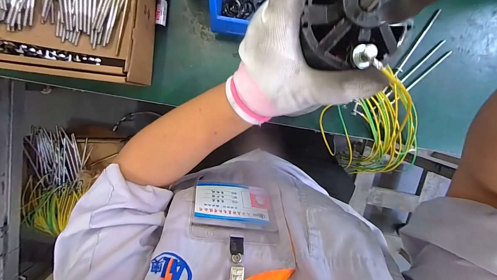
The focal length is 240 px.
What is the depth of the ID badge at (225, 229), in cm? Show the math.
Edges: (190, 218), (277, 224)
Physical size ≈ 10.1 cm
Size in pixels = √((277 - 190)² + (224 - 218)²) = 87 px
Depth = focal length × physical size / size in pixels = 240 × 10.1 / 87 = 27.9 cm
